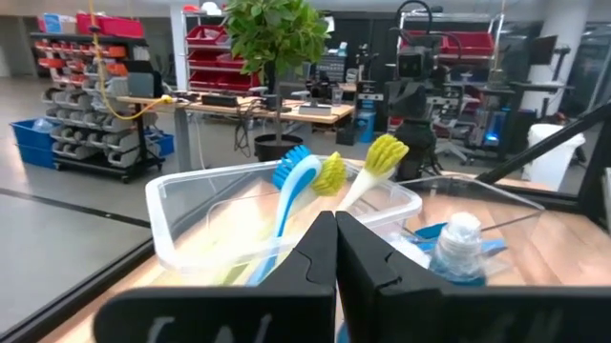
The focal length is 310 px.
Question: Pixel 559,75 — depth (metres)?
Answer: Estimated at 3.569 metres.

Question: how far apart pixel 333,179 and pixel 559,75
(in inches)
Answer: About 175.8 inches.

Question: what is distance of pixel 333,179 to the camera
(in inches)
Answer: About 15.3 inches from the camera.

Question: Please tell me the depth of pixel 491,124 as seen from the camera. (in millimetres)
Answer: Around 3644 millimetres.

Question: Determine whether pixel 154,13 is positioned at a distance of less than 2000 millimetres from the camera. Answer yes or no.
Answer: no

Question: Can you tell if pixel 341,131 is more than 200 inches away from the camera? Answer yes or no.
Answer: no

